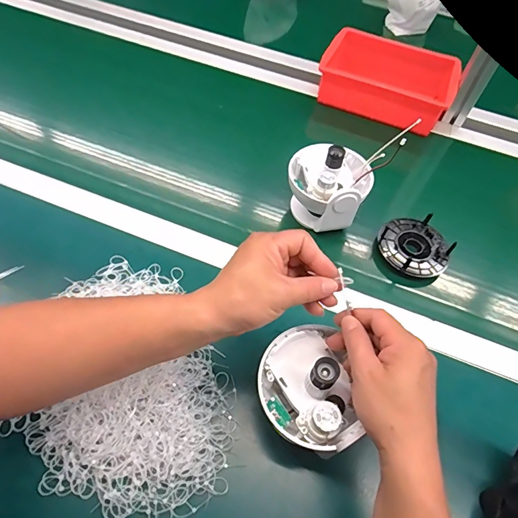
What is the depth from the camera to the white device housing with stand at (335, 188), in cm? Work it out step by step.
Edges: (327, 143), (327, 231)
Physical size parallel to the image plane ≈ 12.6 cm
Size in the image = 231 - 143 = 88 px
Focal length ≈ 390 px
Depth = focal length · physical size / size in the image = 390 · 12.6 / 88 = 55.8 cm
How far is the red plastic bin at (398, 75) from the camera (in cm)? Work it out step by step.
Edges: (321, 57), (454, 100)
Physical size parallel to the image plane ≈ 27.2 cm
Size in the image = √((454 - 321)² + (100 - 57)²) = 140 px
Depth = focal length · physical size / size in the image = 390 · 27.2 / 140 = 75.8 cm
